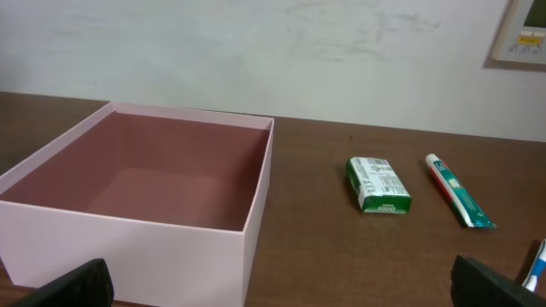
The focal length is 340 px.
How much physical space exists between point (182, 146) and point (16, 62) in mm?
439

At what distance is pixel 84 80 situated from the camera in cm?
62.0

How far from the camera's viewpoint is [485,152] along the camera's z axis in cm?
57.0

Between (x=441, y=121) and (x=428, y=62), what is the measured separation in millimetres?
120

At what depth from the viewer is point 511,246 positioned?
365 mm

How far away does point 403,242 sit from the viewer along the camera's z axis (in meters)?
0.357

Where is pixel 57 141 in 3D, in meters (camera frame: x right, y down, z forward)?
(-0.195, -0.011, 0.303)

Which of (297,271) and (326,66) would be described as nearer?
(297,271)

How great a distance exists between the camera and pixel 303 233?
1.172ft

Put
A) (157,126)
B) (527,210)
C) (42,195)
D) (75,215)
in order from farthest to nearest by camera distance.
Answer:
(527,210)
(157,126)
(42,195)
(75,215)

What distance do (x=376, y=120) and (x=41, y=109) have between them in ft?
1.958

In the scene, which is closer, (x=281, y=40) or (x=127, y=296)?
(x=127, y=296)

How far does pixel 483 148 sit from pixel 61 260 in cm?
62.6

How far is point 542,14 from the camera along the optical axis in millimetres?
504

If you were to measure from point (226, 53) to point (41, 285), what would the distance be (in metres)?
0.431

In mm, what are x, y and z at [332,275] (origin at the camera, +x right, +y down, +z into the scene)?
(55, 113, 311)

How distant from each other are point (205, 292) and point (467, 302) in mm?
202

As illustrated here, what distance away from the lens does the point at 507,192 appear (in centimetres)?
46.4

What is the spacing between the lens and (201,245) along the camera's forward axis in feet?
0.728

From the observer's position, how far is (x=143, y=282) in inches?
9.86

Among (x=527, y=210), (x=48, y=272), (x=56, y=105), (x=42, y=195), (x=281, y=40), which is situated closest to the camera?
(x=48, y=272)

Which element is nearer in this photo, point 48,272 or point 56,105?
point 48,272

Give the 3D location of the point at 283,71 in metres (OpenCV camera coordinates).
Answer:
(0.019, -0.144, 0.590)
